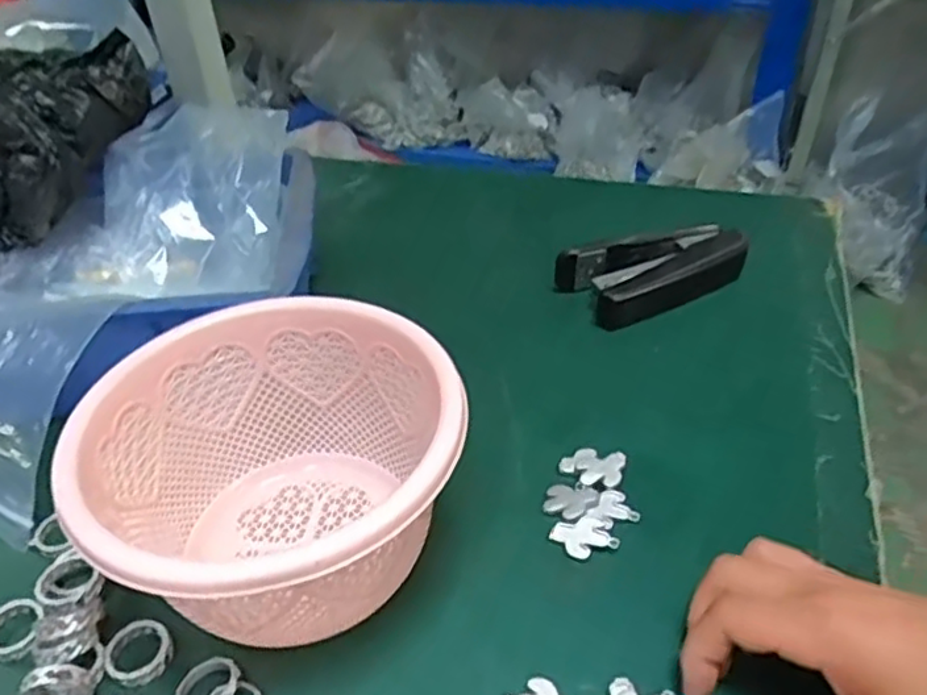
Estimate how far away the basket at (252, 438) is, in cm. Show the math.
Edge pixels: (52, 454), (462, 454)
True size ~ 16.9 cm
Size in the image = 462 - 52 = 410 px
Focal length ~ 770 px
Depth = focal length * true size / size in the image = 770 * 16.9 / 410 = 31.7 cm
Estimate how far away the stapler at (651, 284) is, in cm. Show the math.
Edge pixels: (555, 289), (748, 244)
True size ~ 12.6 cm
Size in the image = sqrt((748 - 555)**2 + (289 - 244)**2) = 198 px
Depth = focal length * true size / size in the image = 770 * 12.6 / 198 = 49.0 cm
